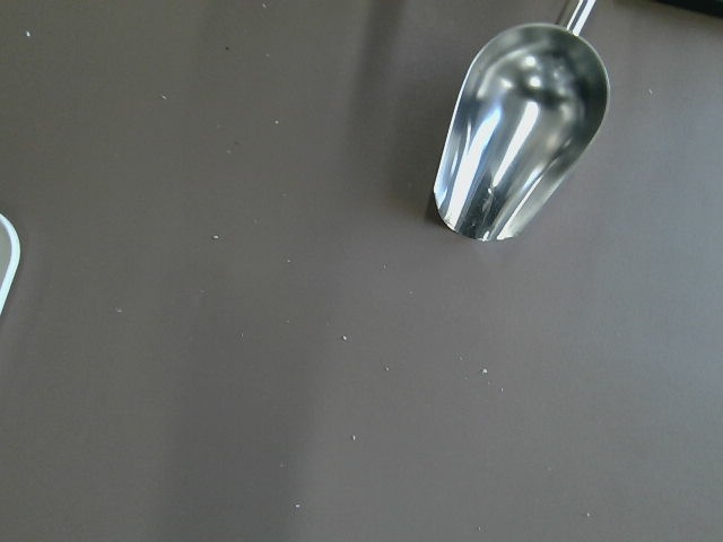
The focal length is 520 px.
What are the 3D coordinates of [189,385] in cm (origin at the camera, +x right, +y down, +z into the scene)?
(-12.6, 8.5, 38.0)

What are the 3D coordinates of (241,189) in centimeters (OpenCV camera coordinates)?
(-9.5, -6.3, 40.7)

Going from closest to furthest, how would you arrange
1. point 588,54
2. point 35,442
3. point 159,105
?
point 588,54 < point 35,442 < point 159,105

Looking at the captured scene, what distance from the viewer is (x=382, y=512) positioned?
0.369 metres

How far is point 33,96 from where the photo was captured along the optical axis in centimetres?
41.7

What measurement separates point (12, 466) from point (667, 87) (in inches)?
22.88

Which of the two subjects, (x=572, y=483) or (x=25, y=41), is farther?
(x=25, y=41)

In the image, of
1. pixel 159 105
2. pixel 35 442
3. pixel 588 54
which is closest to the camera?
pixel 588 54

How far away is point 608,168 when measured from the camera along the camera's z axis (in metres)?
0.417

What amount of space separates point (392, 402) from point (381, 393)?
10 millimetres

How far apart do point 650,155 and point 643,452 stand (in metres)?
0.231

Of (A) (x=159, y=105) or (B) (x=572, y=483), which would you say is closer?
(B) (x=572, y=483)

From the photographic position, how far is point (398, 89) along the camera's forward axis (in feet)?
1.398

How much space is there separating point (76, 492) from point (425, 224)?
0.318 m

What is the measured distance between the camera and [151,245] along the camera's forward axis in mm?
398

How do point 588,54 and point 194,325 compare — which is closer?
point 588,54

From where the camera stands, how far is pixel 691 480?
378 mm

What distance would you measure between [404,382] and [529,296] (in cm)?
11.5

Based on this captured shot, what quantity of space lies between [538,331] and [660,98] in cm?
22.2

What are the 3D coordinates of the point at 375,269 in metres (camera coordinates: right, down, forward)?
(0.010, 0.000, 0.399)

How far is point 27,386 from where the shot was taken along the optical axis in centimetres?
37.7

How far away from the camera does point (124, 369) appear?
381mm

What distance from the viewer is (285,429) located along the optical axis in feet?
1.236
